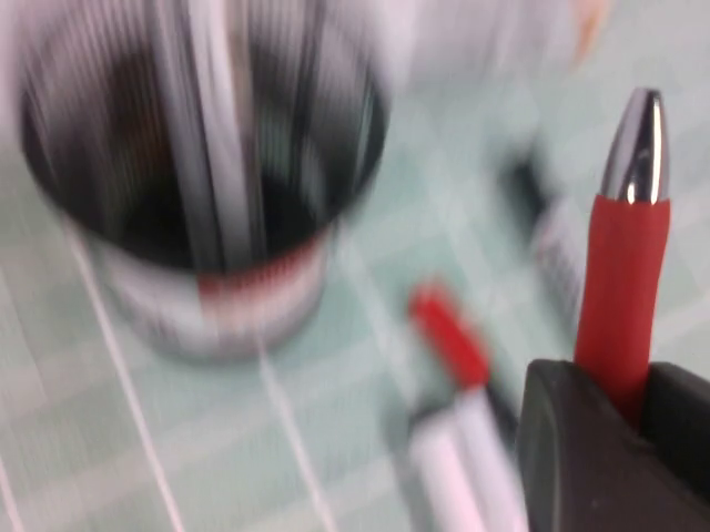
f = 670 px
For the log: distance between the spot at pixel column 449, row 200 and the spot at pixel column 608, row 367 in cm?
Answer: 19.1 cm.
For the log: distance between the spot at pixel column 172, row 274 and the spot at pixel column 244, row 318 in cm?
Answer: 4.2 cm.
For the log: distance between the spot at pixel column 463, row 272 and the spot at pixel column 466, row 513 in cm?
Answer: 9.6 cm.
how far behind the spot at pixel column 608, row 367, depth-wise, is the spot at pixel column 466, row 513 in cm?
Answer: 13.6 cm.
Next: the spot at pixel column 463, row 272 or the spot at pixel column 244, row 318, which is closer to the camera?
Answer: The spot at pixel column 244, row 318.
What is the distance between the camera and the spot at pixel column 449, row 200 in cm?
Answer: 29.1 cm.
